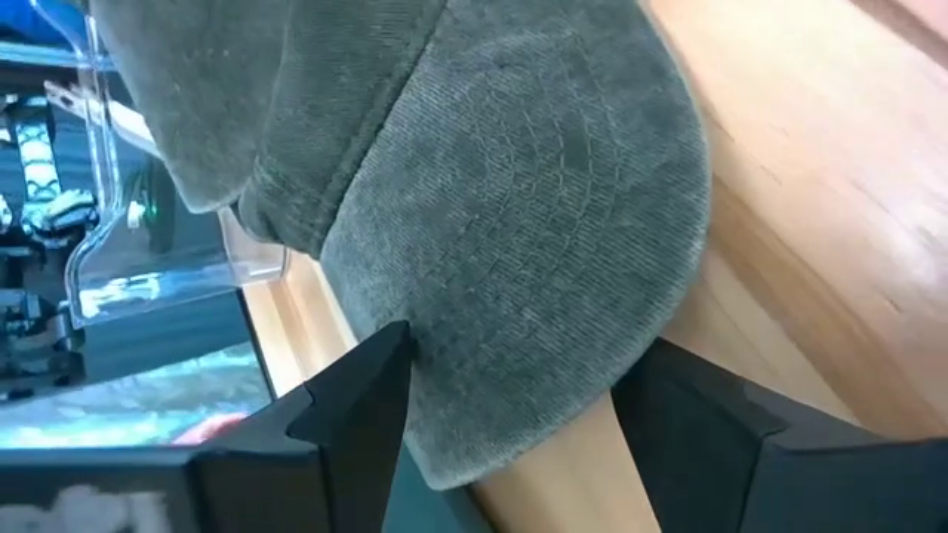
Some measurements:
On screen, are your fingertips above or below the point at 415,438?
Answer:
above
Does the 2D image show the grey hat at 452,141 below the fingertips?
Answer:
no
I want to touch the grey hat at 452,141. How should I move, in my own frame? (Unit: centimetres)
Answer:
left by 1.5 cm, up by 4.3 cm, forward by 2.3 cm
